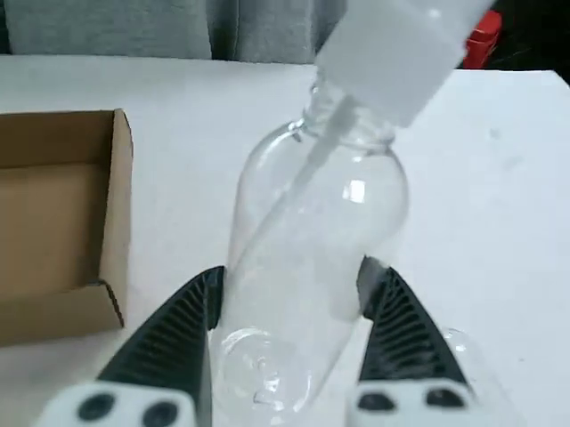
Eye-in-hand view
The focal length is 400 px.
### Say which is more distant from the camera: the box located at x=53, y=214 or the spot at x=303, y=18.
spot at x=303, y=18

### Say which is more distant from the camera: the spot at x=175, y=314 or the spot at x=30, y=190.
spot at x=30, y=190

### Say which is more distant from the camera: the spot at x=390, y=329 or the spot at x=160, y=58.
spot at x=160, y=58

